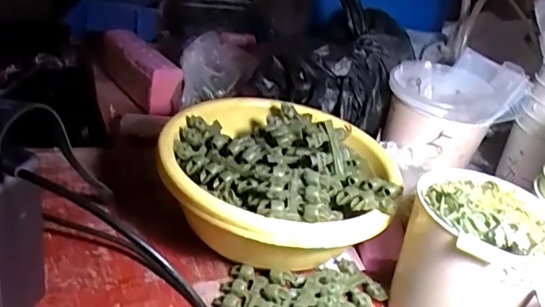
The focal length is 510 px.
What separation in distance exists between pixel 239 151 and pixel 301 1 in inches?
17.60

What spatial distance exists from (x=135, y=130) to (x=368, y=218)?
364 millimetres

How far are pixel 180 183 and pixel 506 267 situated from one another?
0.255m

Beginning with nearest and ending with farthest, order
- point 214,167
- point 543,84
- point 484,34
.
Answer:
point 214,167
point 543,84
point 484,34

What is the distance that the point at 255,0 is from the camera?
0.943m

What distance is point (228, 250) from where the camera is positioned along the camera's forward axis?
17.04 inches

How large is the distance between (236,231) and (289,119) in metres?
0.187

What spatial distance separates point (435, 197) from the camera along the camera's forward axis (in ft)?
1.305

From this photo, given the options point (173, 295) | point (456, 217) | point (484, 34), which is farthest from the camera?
point (484, 34)

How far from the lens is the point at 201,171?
458 millimetres

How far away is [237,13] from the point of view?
3.029ft

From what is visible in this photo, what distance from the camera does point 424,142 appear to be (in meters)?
0.550

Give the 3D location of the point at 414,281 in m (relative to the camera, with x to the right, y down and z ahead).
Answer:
(0.117, 0.106, 0.420)

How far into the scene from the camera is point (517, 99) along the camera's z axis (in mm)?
540

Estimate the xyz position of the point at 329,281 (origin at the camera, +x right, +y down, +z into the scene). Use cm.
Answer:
(4.8, 10.7, 42.6)

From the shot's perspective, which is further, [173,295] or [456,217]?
[173,295]

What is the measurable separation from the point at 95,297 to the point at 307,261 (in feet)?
0.581

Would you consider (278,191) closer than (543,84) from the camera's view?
Yes

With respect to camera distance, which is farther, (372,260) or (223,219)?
(372,260)

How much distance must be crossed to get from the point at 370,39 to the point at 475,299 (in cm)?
33.0

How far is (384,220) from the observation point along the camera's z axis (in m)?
0.428

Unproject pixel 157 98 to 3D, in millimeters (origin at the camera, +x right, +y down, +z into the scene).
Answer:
(-162, -78, 714)

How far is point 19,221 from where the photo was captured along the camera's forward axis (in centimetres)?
32.3
